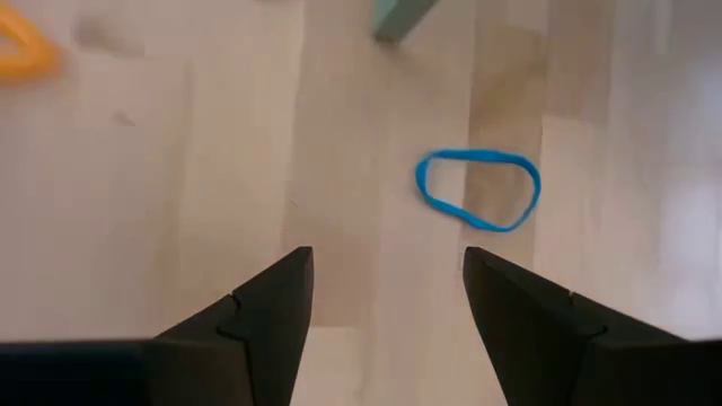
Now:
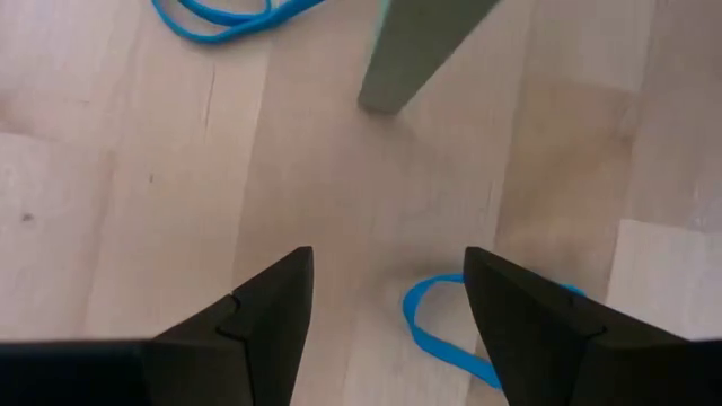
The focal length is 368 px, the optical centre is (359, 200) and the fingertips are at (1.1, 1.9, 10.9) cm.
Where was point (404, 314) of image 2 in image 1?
[417, 183]
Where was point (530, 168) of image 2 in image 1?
[486, 86]
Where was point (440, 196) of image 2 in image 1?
[432, 104]
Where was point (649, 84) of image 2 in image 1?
[552, 29]
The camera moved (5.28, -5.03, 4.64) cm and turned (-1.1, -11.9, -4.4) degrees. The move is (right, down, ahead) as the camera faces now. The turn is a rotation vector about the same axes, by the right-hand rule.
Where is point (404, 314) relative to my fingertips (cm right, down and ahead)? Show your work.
Same point in image 1: (417, 183)
Lens distortion: small
With the camera's turn undone = (417, 183) rotated by (1.1, 11.9, 4.4) degrees = (501, 183)
Disparity in y = 183 − 314 = -131 px
Pixels from centre = 183 − 200 = -17 px
Depth = (focal length × move down − pixels from centre × move ahead) ÷ disparity = (368 × (-5.03) − (-17) × 4.64) ÷ (-131) = (-1851.04 − (-78.88)) ÷ (-131) = -1772.16 ÷ (-131) = 13.5 cm
Right of the camera = (x − centre x) × depth ÷ focal length = (404 − 359) × 13.5 ÷ 368 = 1.7 cm
Down from the camera = (y − centre y) × depth ÷ focal length = (314 − 200) × 13.5 ÷ 368 = 4.2 cm
Offset = (right, down, depth) − fingertips = (1.7, 4.2, 13.5) − (1.1, 1.9, 10.9) = (0.6, 2.3, 2.6) cm
Between the fingers? no
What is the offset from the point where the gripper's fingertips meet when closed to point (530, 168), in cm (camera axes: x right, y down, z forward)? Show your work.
Same point in image 1: (486, 86)
Lens distortion: small
With the camera's turn undone = (486, 86) rotated by (1.1, 11.9, 4.4) degrees = (591, 80)
Disparity in y = 80 − 168 = -88 px
Pixels from centre = 80 − 200 = -120 px
Depth = (focal length × move down − pixels from centre × move ahead) ÷ disparity = (368 × (-5.03) − (-120) × 4.64) ÷ (-88) = (-1851.04 − (-556.8)) ÷ (-88) = -1294.24 ÷ (-88) = 14.7 cm
Right of the camera = (x − centre x) × depth ÷ focal length = (530 − 359) × 14.7 ÷ 368 = 6.8 cm
Down from the camera = (y − centre y) × depth ÷ focal length = (168 − 200) × 14.7 ÷ 368 = -1.3 cm
Offset = (right, down, depth) − fingertips = (6.8, -1.3, 14.7) − (1.1, 1.9, 10.9) = (5.7, -3.2, 3.8) cm
Between the fingers? no
